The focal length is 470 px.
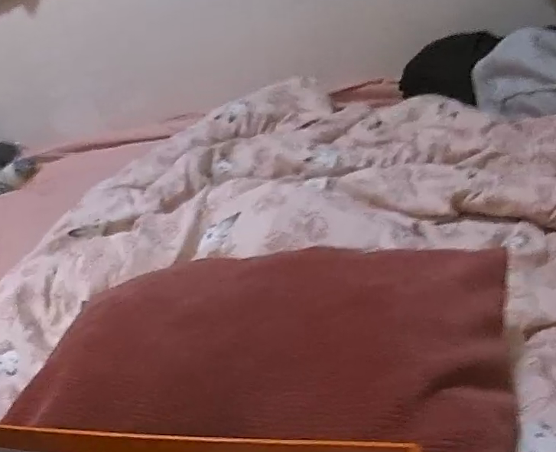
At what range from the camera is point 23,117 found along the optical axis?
1.285 metres

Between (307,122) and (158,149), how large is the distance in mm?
306

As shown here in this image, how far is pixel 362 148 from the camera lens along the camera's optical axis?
84.6 centimetres

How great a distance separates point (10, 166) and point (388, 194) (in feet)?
3.554

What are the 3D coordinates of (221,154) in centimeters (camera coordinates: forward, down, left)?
(87.4, -13.6, 10.2)

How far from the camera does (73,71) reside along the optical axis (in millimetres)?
1213

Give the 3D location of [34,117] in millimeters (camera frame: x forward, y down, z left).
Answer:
(1284, -371, 714)

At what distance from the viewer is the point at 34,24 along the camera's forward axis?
1.138m

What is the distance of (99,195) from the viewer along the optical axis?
79.9cm

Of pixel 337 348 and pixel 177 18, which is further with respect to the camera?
pixel 177 18

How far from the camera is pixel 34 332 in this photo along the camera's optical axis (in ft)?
1.728

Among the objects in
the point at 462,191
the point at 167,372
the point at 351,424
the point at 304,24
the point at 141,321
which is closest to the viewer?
the point at 351,424

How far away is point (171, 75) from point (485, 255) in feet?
3.476

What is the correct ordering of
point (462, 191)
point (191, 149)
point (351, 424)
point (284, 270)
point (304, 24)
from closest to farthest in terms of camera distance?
1. point (351, 424)
2. point (284, 270)
3. point (462, 191)
4. point (191, 149)
5. point (304, 24)

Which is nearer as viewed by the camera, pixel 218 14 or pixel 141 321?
pixel 141 321

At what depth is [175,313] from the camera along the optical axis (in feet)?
1.003

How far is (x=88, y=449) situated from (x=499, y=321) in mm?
280

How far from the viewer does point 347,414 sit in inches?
8.98

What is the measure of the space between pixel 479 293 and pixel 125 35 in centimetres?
115.2

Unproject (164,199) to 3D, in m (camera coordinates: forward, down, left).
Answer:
(0.771, -0.048, 0.185)

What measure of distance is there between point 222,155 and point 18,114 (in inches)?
32.37

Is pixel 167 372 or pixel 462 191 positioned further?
pixel 462 191

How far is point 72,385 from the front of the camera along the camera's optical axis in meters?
0.259
